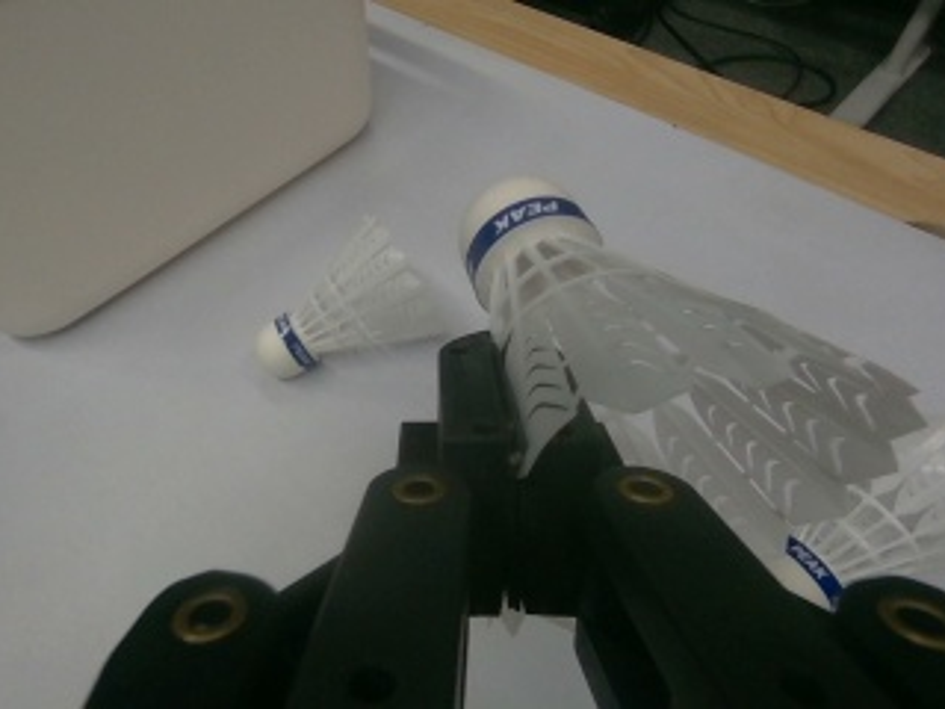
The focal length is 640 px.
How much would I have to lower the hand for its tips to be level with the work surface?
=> 0.146 metres
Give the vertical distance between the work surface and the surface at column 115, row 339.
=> 0.000 metres
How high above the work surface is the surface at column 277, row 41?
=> 0.086 metres
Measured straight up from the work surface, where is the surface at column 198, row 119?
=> 0.072 metres
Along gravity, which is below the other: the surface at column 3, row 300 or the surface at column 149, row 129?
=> the surface at column 3, row 300
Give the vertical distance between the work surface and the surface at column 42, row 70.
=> 0.120 metres
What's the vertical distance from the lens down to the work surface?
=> 0.242 metres
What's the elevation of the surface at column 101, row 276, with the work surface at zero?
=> 0.024 metres
